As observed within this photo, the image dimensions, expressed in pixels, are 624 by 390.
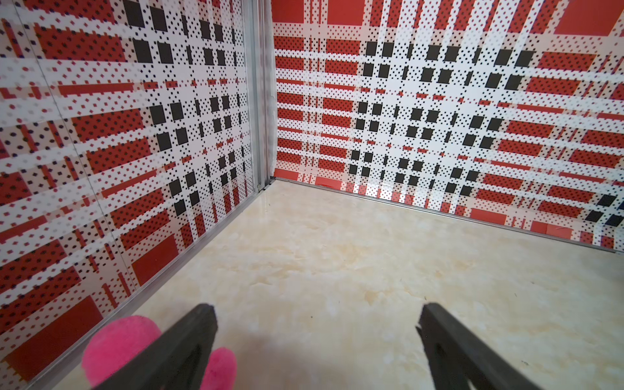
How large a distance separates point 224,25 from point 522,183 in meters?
0.63

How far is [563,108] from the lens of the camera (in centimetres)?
37.6

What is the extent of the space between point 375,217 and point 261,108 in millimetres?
330

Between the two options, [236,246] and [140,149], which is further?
[236,246]

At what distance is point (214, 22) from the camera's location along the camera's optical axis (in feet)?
1.14

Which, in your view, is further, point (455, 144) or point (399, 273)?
point (455, 144)

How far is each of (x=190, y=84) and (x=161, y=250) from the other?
0.790ft

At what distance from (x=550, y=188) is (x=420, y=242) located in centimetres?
30.6

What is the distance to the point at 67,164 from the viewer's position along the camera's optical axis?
0.705ft

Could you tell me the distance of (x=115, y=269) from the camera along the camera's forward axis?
0.28m

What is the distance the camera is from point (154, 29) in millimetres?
263

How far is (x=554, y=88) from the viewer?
1.205ft

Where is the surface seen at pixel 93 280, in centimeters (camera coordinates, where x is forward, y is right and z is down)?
(25.8, -26.2, 9.7)

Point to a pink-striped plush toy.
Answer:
(118,344)

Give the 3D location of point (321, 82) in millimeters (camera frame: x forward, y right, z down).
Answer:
(468, 14, -220)

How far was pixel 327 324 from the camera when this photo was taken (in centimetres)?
24.3

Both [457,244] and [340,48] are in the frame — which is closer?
[457,244]

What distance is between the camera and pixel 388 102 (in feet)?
1.48
